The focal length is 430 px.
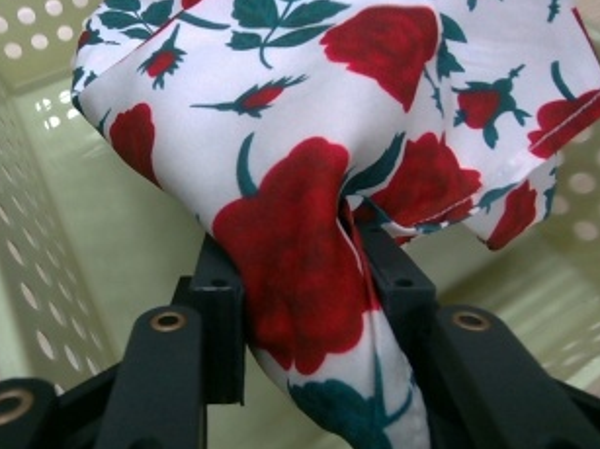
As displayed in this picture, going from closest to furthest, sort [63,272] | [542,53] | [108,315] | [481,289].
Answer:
[542,53], [63,272], [108,315], [481,289]

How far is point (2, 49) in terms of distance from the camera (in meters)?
0.21

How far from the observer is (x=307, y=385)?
71 mm

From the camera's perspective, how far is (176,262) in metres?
0.19

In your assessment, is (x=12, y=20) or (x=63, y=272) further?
(x=12, y=20)

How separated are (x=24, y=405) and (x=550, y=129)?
0.406 ft

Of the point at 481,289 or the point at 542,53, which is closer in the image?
the point at 542,53

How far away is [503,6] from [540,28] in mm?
11

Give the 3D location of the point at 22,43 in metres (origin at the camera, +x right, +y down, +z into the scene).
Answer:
(-0.153, -0.100, 0.218)

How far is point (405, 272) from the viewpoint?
0.265ft

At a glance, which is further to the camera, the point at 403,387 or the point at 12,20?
the point at 12,20

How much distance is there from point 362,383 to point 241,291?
2.5cm

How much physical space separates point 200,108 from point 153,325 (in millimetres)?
43

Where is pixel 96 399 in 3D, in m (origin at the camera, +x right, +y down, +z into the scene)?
(-0.031, 0.027, 0.062)

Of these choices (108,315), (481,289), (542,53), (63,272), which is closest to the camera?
(542,53)

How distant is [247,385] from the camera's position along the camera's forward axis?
0.16 meters

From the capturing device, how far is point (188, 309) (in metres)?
0.07

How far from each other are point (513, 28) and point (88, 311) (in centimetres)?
16.7

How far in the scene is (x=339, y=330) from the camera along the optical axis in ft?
0.23

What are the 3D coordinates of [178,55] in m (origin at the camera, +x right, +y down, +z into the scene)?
(-0.026, -0.037, 0.089)

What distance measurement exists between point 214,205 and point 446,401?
5.0 cm

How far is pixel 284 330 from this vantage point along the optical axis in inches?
2.88

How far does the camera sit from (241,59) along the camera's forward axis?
87mm
